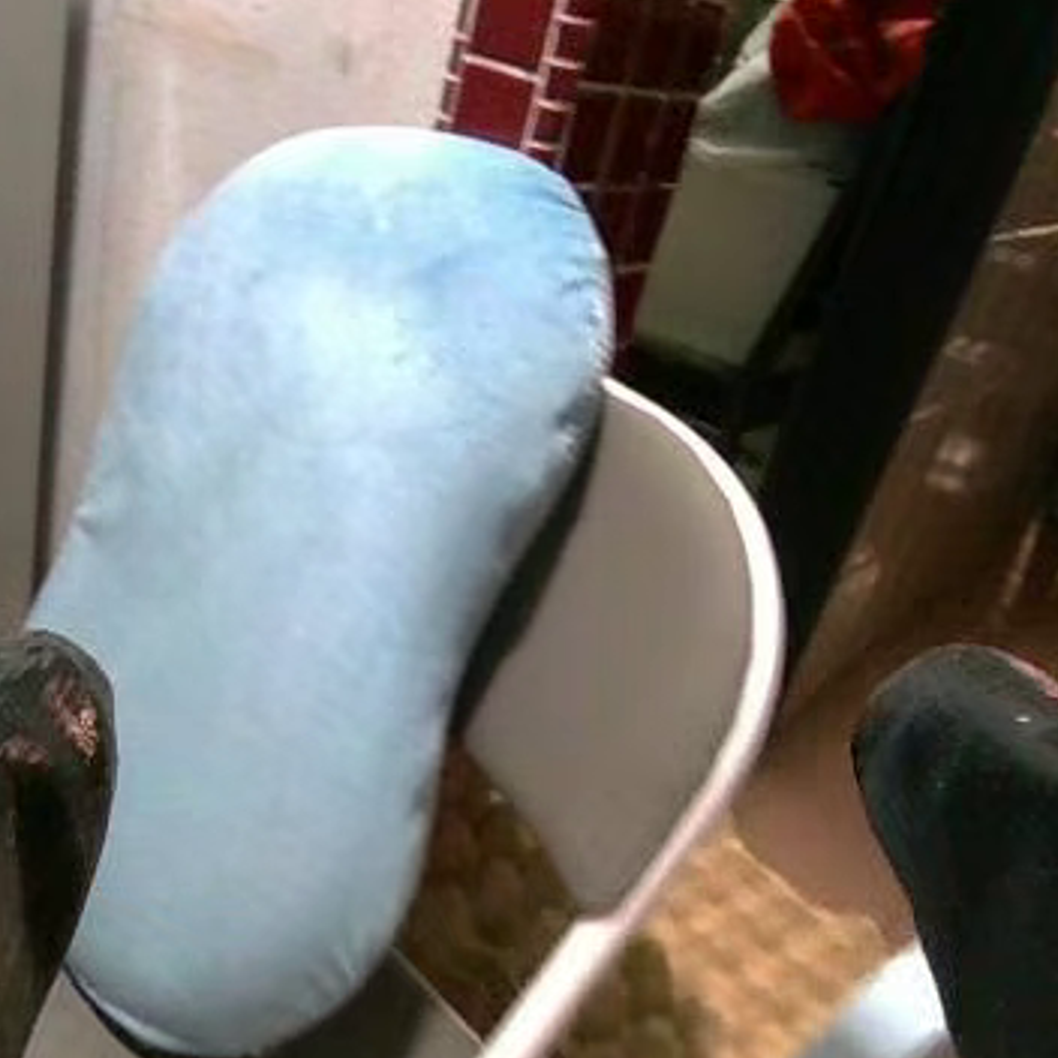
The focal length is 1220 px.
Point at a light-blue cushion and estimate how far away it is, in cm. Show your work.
Position in the image: (356, 413)
Endpoints: (114, 1018), (456, 135)
Span in the image = sqrt((456 - 114)^2 + (1018 - 135)^2) = 947 px
True span ≈ 46.7 cm
Depth = focal length * true span / span in the image = 1220 * 46.7 / 947 = 60.2 cm
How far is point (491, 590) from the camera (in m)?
0.55
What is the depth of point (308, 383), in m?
0.59
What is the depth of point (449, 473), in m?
0.54
